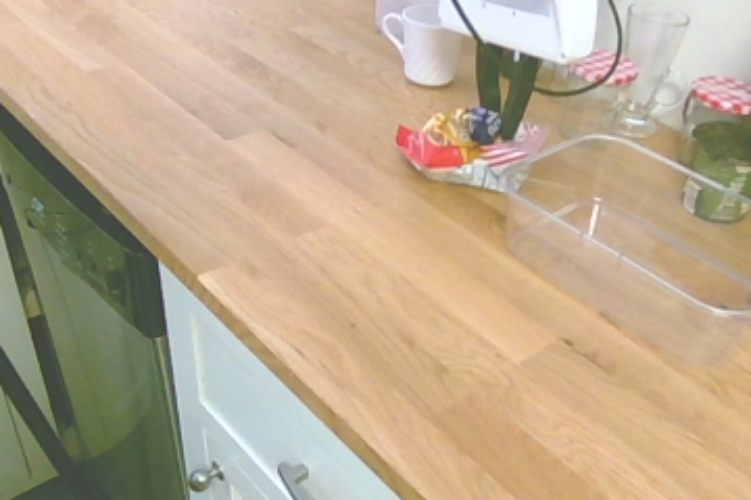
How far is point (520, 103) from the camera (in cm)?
83.5
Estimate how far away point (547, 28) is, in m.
0.758
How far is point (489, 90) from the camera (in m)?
0.864
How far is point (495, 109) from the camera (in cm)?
88.1
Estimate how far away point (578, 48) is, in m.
0.754
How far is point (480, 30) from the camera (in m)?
0.832
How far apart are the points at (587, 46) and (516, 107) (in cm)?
10.4
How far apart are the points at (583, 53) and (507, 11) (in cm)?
9.1
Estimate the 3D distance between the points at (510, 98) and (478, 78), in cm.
5.3
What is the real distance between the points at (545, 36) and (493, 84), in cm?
11.2
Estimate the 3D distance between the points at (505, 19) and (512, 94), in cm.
7.4
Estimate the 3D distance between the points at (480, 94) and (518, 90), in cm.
5.9
